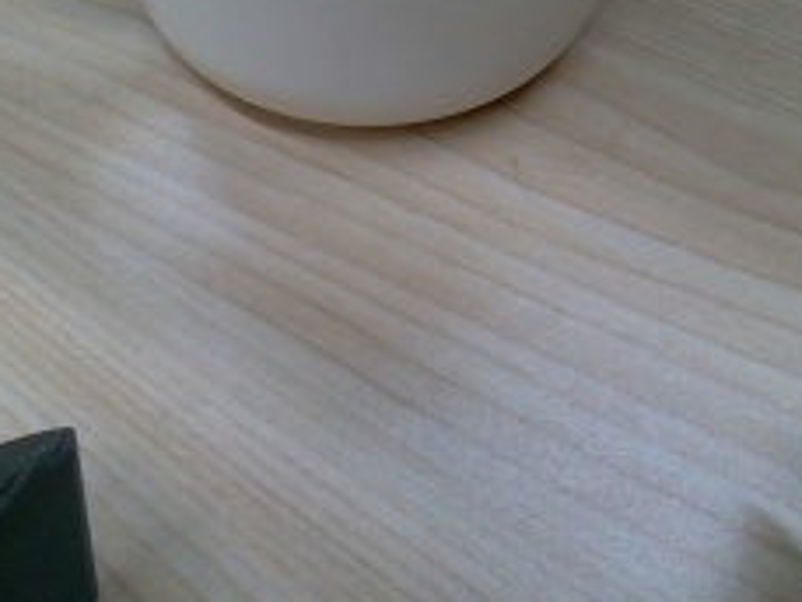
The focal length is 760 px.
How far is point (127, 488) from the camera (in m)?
0.10
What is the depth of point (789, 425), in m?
0.10
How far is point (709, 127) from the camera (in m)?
0.13
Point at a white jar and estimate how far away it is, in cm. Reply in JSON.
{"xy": [348, 50], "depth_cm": 11.3}
